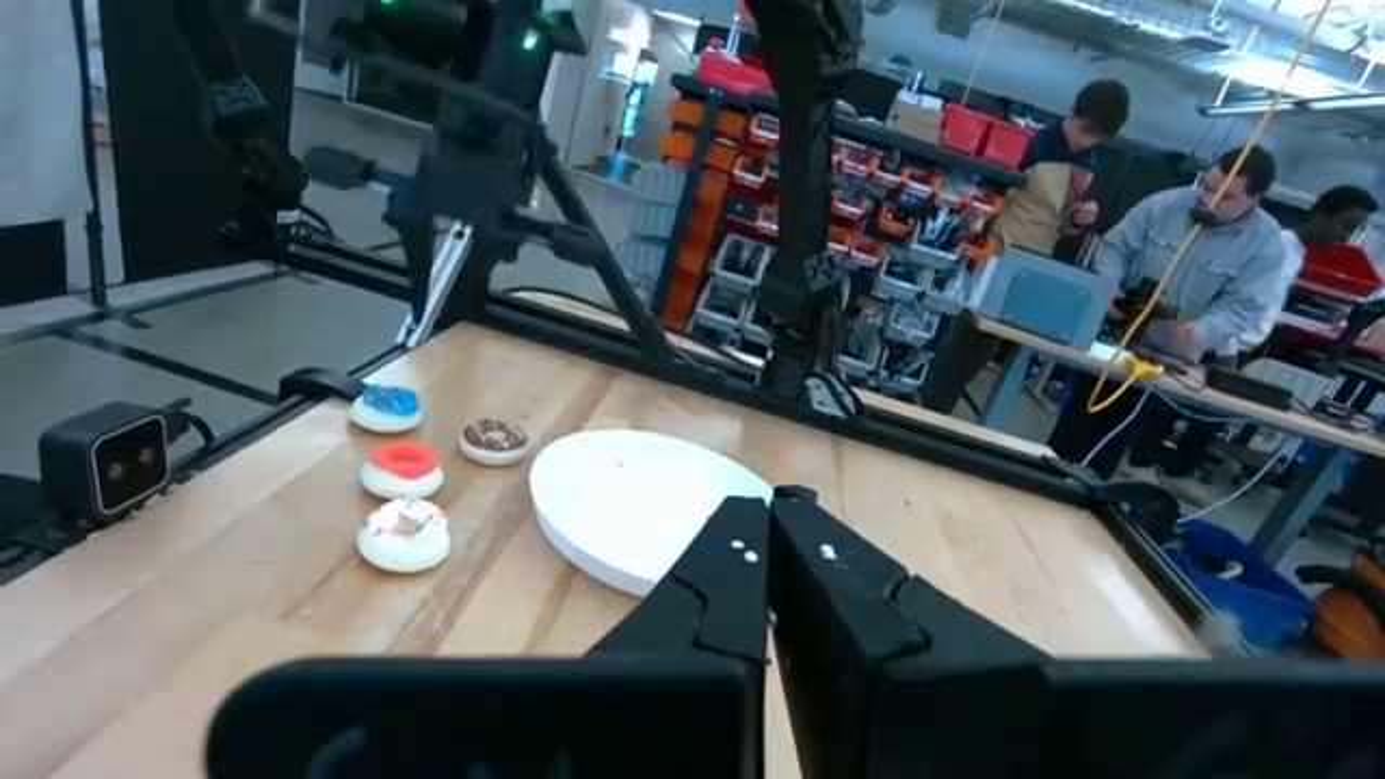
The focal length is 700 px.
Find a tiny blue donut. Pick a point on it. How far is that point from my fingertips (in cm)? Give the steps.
Where the fingertips would meet: at (762, 512), depth: about 10.9 cm
Tiny blue donut: at (390, 405), depth: about 51.3 cm
Ahead = object depth - fingertip depth = 51.3 - 10.9 = 40.4 cm
Right of the fingertips: about -23.4 cm
Down from the fingertips: about -0.9 cm
Distance = sqrt(ahead^2 + right^2 + down^2) = sqrt(40.4^2 + (-23.4)^2 + (-0.9)^2) = 46.7 cm
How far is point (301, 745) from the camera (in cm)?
3.6
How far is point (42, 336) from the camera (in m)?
1.992
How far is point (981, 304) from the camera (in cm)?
212.6
